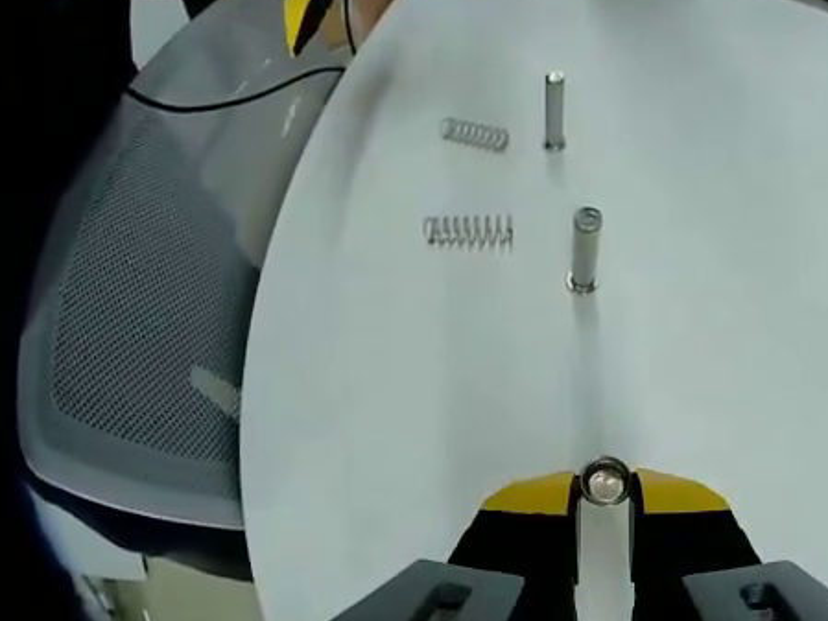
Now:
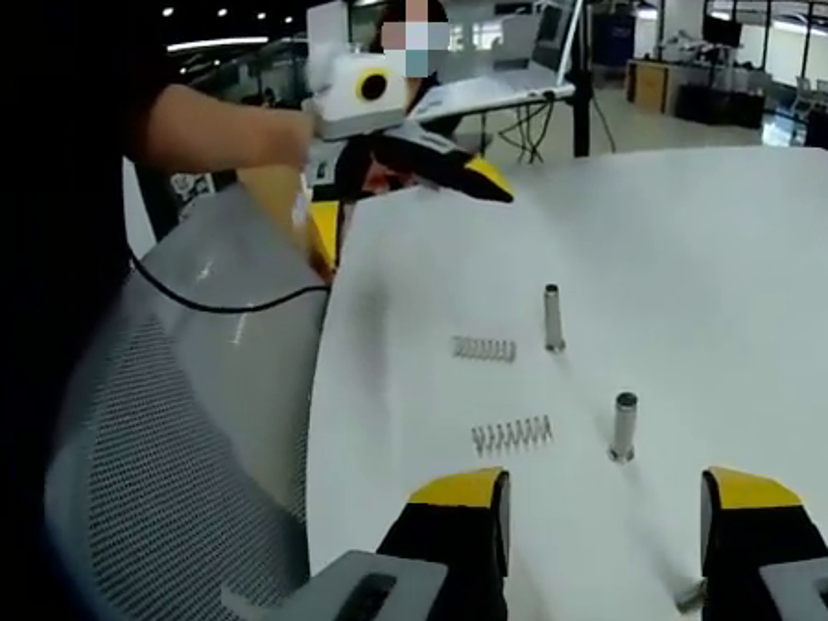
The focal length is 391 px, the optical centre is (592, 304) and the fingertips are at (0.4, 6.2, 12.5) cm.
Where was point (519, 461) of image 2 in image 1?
[469, 262]
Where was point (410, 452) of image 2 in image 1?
[362, 237]
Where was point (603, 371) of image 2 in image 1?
[597, 183]
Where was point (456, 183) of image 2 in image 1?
out of view
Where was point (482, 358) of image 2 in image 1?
[471, 144]
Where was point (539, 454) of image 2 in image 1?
[492, 259]
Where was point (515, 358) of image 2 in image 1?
[505, 149]
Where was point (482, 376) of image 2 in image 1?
[464, 164]
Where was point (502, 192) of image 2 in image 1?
out of view
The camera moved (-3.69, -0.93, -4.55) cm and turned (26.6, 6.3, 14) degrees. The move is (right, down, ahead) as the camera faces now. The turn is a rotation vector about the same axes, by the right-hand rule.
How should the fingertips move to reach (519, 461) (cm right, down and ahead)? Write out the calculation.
Same point in image 1: (469, 262)
Lens distortion: small
With the camera's turn undone = (469, 262) rotated by (-26.6, -6.3, -14) degrees = (424, 493)
Shift in x = 424 - 519 = -95 px
Pixels from centre = 424 - 592 = -168 px
Depth = (focal length * move right - pixels from centre * move ahead) / shift = (391 * (-3.69) - (-168) * (-4.55)) / (-95) = (-1442.79 - 764.4) / (-95) = -2207.19 / (-95) = 23.2 cm
Right of the camera ≈ -4.6 cm
Down from the camera ≈ 10.0 cm
Offset = (right, down, depth) - fingertips = (-4.6, 10.0, 23.2) - (0.4, 6.2, 12.5) = (-5.0, 3.8, 10.7) cm
Between the fingers? no
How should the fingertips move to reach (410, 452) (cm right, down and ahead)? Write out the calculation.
Same point in image 1: (362, 237)
Lens distortion: significant, but it mostly cancels in the depth
With the camera's turn undone = (362, 237) rotated by (-26.6, -6.3, -14) degrees = (294, 497)
Shift in x = 294 - 410 = -116 px
Pixels from centre = 294 - 592 = -298 px
Depth = (focal length * move right - pixels from centre * move ahead) / shift = (391 * (-3.69) - (-298) * (-4.55)) / (-116) = (-1442.79 - 1355.9) / (-116) = -2798.69 / (-116) = 24.1 cm
Right of the camera ≈ -12.9 cm
Down from the camera ≈ 10.5 cm
Offset = (right, down, depth) - fingertips = (-12.9, 10.5, 24.1) - (0.4, 6.2, 12.5) = (-13.3, 4.3, 11.6) cm
Between the fingers? no
